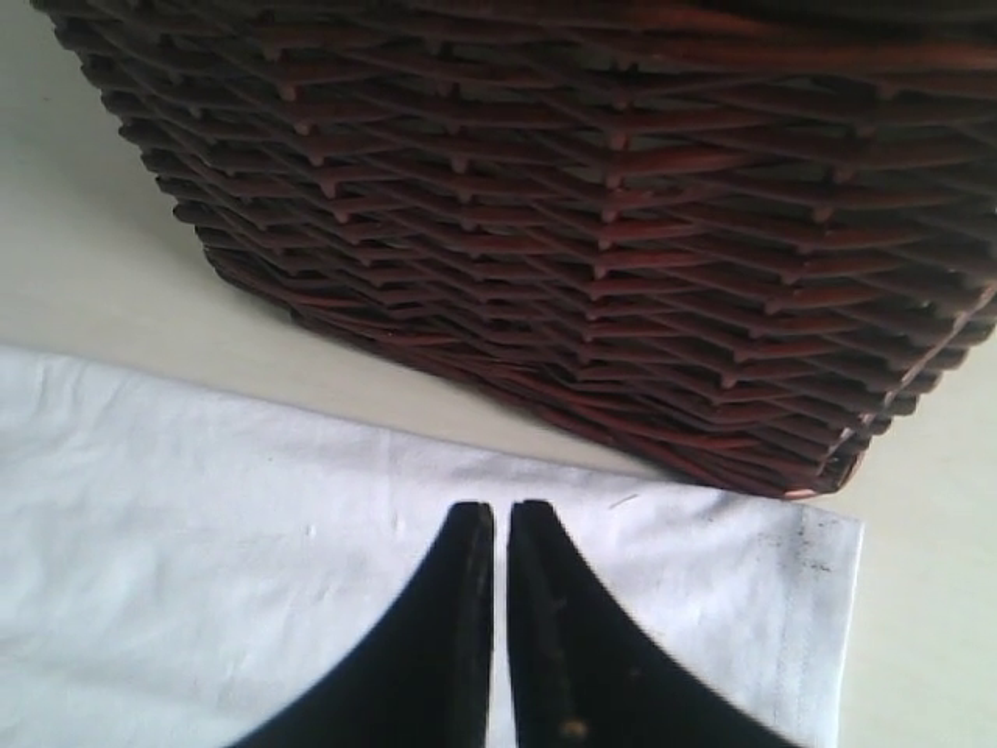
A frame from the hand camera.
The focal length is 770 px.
Is 0.2 m more than the distance from the fingertips to the wicker basket at (x=694, y=232)? (yes/no)
yes
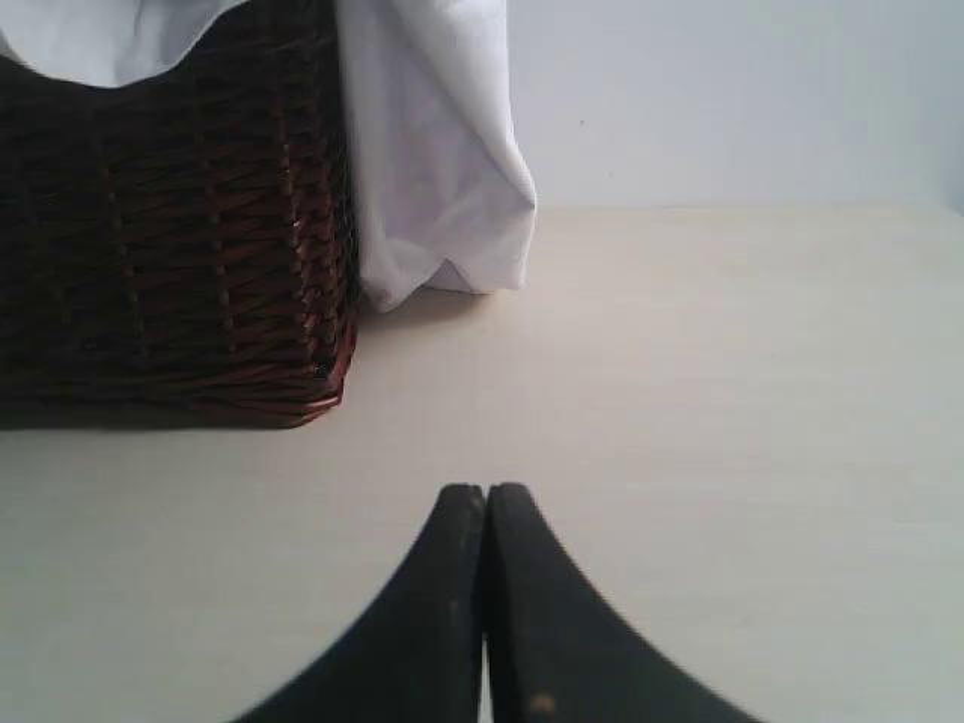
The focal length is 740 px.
Is 0.22 m more than the distance from the fingertips to the wicker basket at (x=178, y=252)? (yes/no)
no
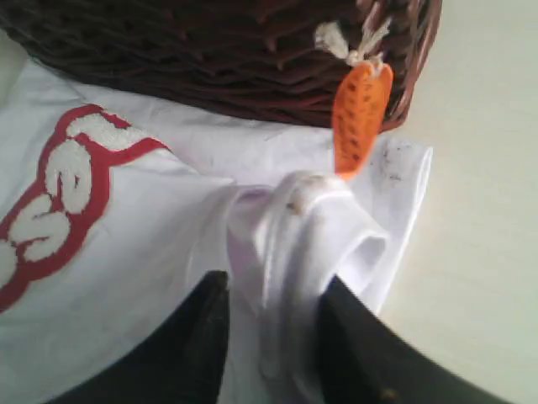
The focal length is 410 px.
Is 0.3 m more than the distance from the fingertips to the wicker basket at (x=238, y=58)? (yes/no)
yes
